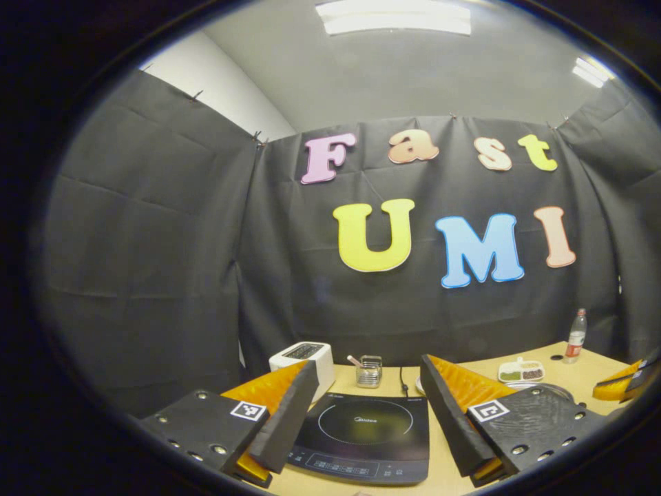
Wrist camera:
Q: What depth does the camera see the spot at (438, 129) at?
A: 95.6 centimetres
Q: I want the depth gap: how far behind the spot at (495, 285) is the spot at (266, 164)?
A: 55.2 centimetres
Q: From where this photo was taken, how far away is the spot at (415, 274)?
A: 82.3 centimetres
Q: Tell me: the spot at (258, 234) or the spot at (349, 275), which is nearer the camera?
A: The spot at (349, 275)
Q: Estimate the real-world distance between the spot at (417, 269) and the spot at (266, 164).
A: 110.2 centimetres
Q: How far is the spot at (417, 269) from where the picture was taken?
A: 82.5 centimetres
